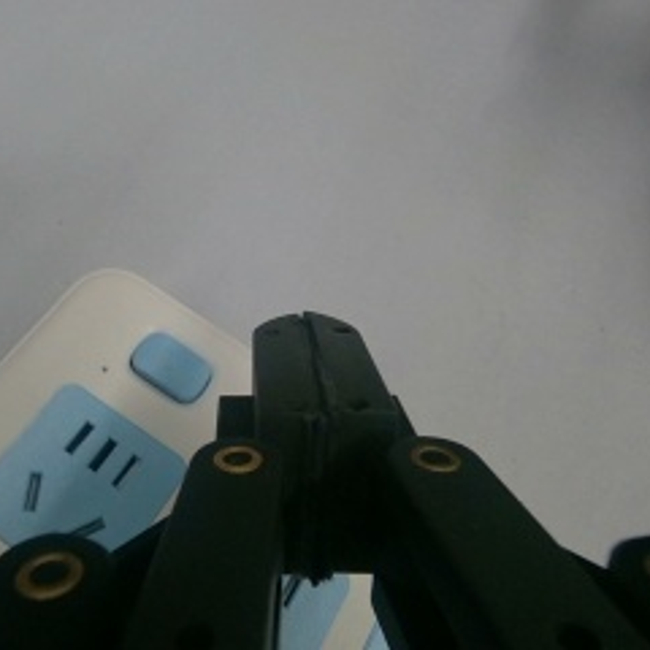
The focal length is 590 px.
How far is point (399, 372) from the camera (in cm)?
18.3
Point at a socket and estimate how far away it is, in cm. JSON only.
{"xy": [85, 478], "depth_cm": 12.8}
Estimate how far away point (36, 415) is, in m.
0.132
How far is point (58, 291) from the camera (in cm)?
17.7
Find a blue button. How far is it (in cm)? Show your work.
Pixel: (169, 364)
Endpoints: (138, 345), (203, 389)
Size in the image = sqrt((203 - 138)^2 + (389 - 345)^2) = 78 px
Physical size: about 1.9 cm
Distance = focal length * physical size / size in the image = 590 * 1.9 / 78 = 14.4 cm
